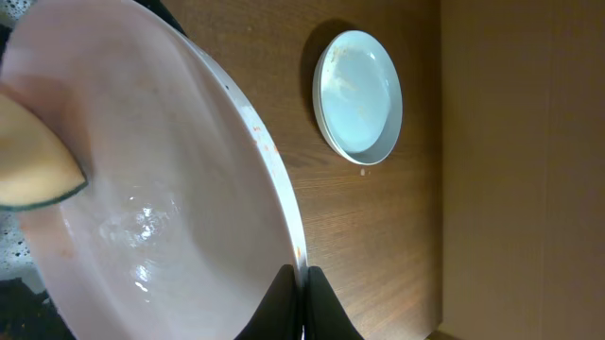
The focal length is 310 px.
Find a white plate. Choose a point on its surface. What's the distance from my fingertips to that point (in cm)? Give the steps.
Where the fingertips would meet: pixel (299, 281), depth: about 9.5 cm
White plate: pixel (357, 102), depth: about 45.6 cm
Forward = object depth - fingertip depth = 45.6 - 9.5 = 36.1 cm
Right of the fingertips: about 8.7 cm
Down from the fingertips: about -13.4 cm
Distance = sqrt(forward^2 + right^2 + down^2) = sqrt(36.1^2 + 8.7^2 + (-13.4)^2) = 39.5 cm
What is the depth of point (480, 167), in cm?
61.9
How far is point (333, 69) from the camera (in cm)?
42.0
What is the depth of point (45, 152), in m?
0.148
